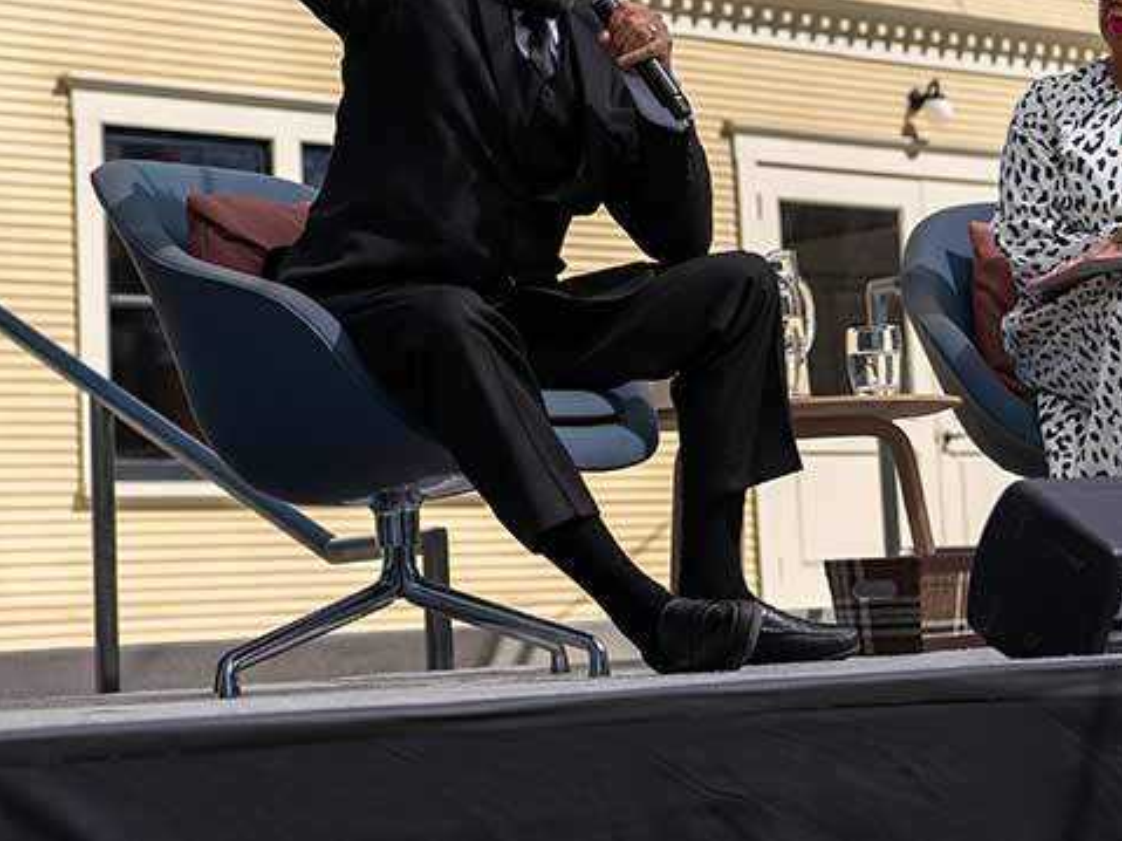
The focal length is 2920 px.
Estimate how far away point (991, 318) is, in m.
5.453
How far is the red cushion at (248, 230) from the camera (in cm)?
453.1
